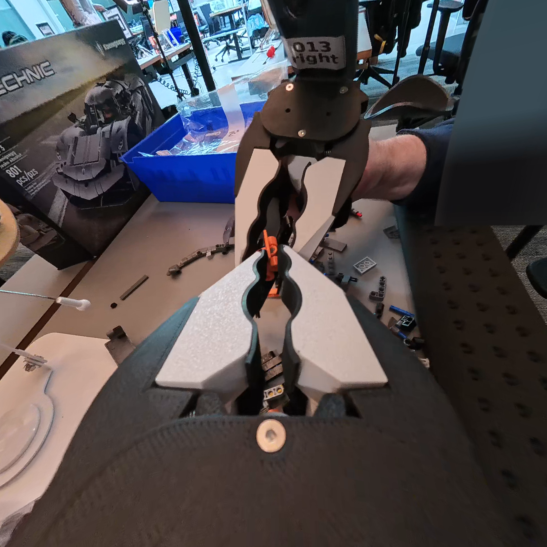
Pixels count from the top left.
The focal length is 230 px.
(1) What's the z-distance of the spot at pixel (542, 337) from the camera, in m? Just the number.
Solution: 0.197
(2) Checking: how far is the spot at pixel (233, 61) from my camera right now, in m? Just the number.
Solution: 4.356
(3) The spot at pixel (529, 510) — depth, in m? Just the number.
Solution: 0.142
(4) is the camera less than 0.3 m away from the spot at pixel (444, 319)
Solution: Yes.
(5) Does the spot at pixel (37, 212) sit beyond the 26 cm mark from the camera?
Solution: Yes.
